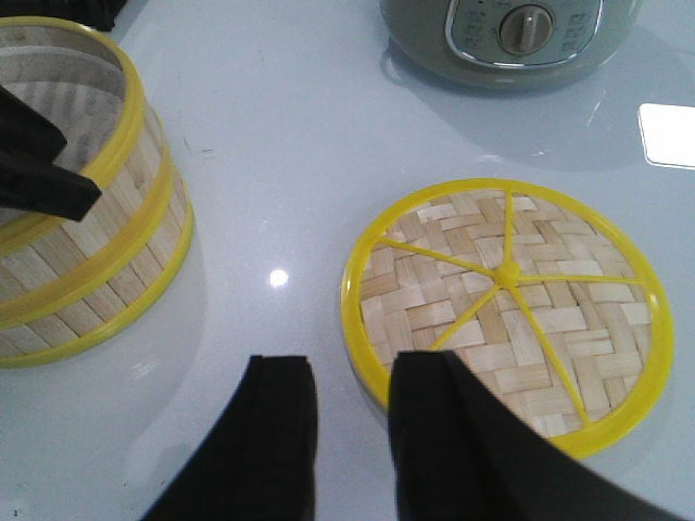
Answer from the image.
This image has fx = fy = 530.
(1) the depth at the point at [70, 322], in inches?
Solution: The depth is 13.7 in.
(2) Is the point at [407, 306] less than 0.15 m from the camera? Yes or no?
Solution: no
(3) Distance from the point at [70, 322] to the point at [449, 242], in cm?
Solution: That's roughly 26.0 cm.
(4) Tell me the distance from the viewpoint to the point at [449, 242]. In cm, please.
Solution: The depth is 38.2 cm.
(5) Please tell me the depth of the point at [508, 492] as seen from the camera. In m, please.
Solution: Around 0.064 m.
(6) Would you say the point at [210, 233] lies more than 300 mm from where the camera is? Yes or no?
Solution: yes
